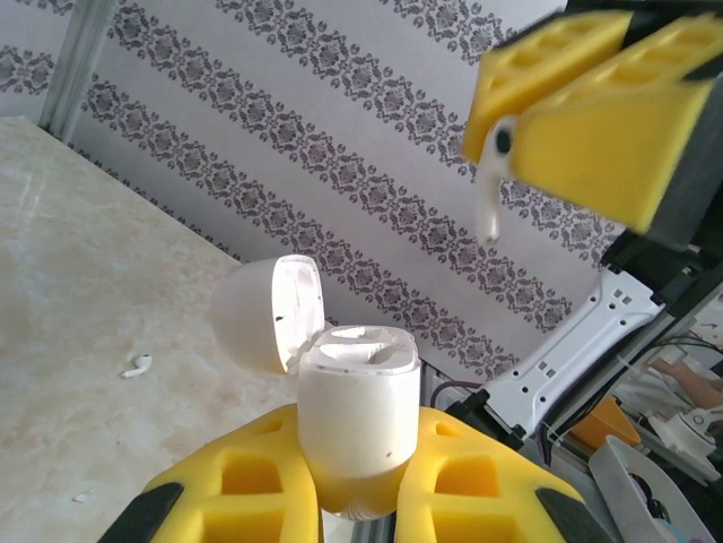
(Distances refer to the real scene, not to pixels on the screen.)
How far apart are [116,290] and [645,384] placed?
4.478ft

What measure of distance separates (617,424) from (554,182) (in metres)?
0.999

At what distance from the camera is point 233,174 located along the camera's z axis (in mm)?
759

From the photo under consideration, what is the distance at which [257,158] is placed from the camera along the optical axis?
2.437 feet

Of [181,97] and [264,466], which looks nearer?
[264,466]

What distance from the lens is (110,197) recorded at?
0.661 metres

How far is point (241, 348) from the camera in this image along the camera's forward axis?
74mm

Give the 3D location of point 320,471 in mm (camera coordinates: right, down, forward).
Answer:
(-5, 30, 69)

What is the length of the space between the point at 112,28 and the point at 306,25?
1.074 ft

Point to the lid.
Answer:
(282, 311)

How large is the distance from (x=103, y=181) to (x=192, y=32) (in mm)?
274

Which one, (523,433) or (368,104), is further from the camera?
(368,104)

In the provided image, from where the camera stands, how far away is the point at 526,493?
0.061 m

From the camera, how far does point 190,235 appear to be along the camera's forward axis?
70.3 cm

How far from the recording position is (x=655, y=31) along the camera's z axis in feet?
0.455

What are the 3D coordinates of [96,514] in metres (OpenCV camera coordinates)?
(-0.185, 0.171, 0.315)

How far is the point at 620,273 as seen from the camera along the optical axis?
1.450 feet

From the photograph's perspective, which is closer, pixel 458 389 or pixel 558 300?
pixel 558 300

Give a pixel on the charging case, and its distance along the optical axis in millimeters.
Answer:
(356, 407), 66 millimeters
